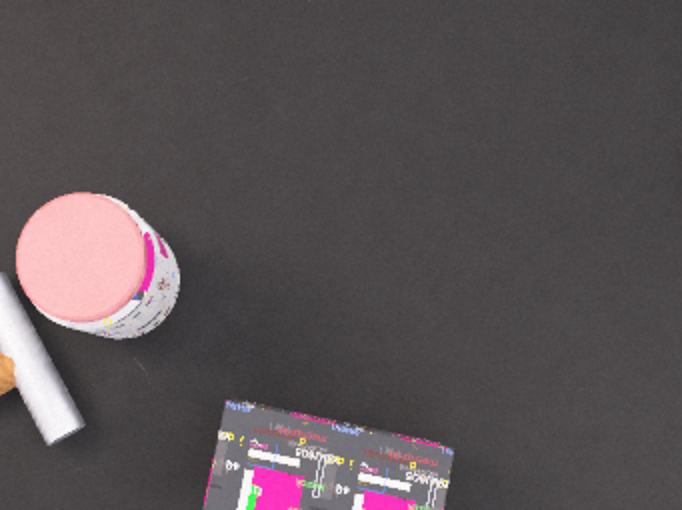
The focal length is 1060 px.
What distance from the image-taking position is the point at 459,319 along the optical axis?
67.6 cm

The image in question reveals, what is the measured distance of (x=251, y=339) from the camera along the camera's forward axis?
0.671m

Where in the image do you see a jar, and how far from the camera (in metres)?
[97,267], 0.546 metres

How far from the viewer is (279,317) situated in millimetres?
674

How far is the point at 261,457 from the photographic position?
58.5cm

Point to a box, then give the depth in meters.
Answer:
(329, 479), 0.584 meters

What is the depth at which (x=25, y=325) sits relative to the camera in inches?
25.53
